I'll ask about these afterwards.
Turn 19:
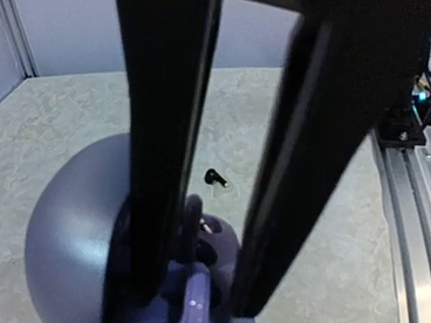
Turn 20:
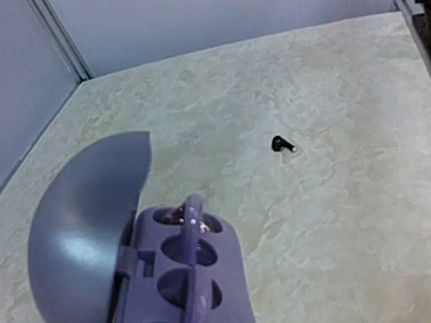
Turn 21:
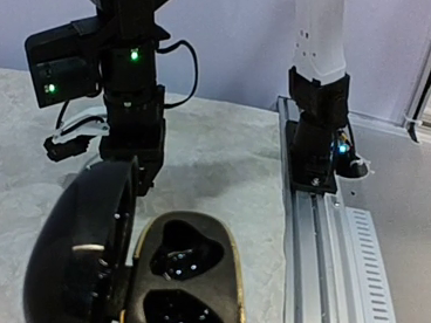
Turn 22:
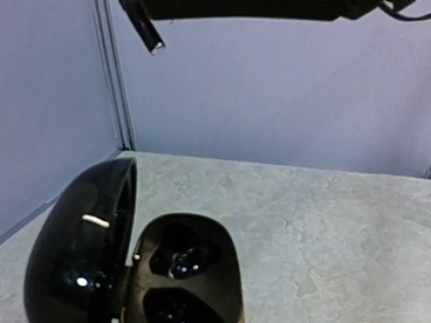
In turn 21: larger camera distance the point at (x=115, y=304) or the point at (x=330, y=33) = the point at (x=330, y=33)
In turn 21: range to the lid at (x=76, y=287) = 2.6 inches
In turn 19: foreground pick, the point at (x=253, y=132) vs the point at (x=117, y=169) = the point at (x=117, y=169)
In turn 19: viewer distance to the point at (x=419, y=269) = 13.9 inches
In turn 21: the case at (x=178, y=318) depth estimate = 2.9 inches
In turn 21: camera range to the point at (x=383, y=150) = 27.5 inches
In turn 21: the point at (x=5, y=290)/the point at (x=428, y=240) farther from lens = the point at (x=428, y=240)
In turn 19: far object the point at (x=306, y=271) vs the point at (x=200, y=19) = the point at (x=306, y=271)
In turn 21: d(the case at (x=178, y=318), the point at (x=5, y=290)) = 13.4 inches
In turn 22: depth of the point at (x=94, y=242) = 2.9 inches
